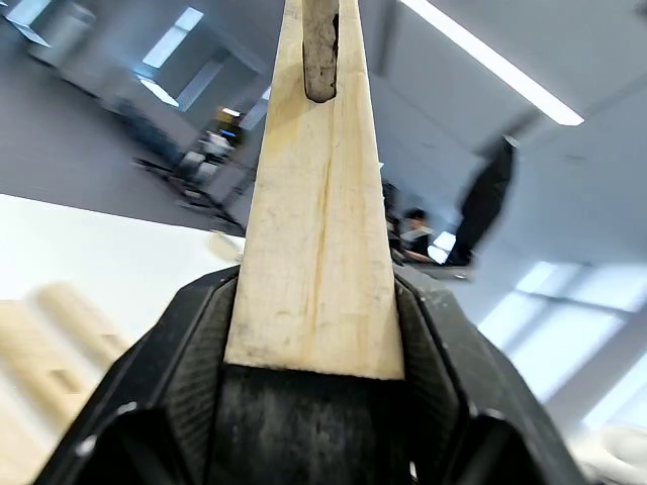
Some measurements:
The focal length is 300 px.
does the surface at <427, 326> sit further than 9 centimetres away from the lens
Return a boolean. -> false
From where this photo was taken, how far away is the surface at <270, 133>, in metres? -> The surface at <270, 133> sits about 0.102 metres away.
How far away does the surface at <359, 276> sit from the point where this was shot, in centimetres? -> That's 7.7 centimetres.
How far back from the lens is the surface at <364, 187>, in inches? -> 3.6 inches or so.
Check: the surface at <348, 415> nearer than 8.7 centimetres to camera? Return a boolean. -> true
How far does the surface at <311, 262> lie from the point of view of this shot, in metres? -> The surface at <311, 262> sits about 0.079 metres away.
